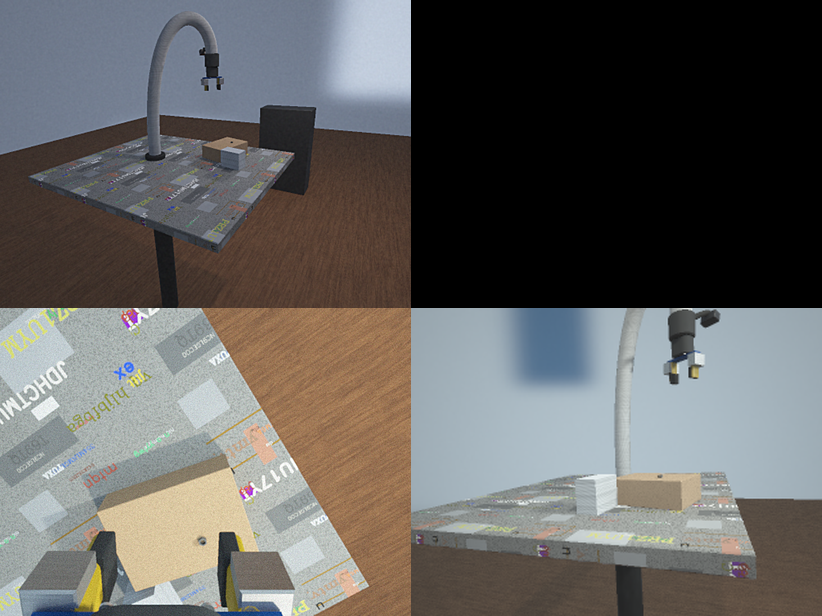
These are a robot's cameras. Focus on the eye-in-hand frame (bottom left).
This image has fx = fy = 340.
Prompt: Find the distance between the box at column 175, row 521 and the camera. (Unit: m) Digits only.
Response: 0.412

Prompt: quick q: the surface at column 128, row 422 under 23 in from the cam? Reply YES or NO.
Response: YES.

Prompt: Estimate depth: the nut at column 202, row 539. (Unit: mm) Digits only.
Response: 415

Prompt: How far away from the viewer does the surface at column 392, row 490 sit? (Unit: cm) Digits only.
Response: 144.2

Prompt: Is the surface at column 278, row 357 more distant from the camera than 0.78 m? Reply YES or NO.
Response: YES.

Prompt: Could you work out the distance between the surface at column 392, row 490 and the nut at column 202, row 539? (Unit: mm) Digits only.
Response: 1294

